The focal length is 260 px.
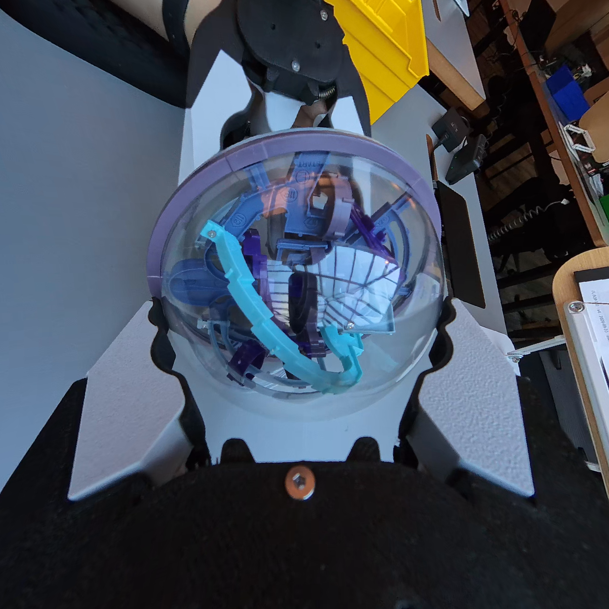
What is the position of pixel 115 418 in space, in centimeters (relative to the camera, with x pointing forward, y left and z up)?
(6.6, 4.9, -2.9)

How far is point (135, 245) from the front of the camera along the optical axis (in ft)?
0.68

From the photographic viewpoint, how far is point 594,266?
11.92 inches

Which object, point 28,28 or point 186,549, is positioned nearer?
point 186,549

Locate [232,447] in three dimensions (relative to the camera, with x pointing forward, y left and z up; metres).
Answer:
(0.059, 0.017, -0.033)

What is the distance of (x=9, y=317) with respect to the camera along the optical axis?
6.31 inches

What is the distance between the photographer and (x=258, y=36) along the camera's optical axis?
0.15 m

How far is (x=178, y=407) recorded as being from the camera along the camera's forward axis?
0.226 feet

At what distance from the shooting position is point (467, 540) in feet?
0.14

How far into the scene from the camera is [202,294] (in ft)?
0.38

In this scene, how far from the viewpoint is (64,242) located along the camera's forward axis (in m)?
0.18

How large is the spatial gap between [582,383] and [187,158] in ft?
1.42

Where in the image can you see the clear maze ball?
[296, 270]

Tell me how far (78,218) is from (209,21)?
0.16 metres

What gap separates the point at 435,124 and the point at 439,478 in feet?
2.33

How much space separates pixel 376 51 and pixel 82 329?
0.46 metres

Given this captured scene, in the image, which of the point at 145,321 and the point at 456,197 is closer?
the point at 145,321

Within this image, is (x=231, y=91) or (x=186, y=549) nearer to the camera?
(x=186, y=549)
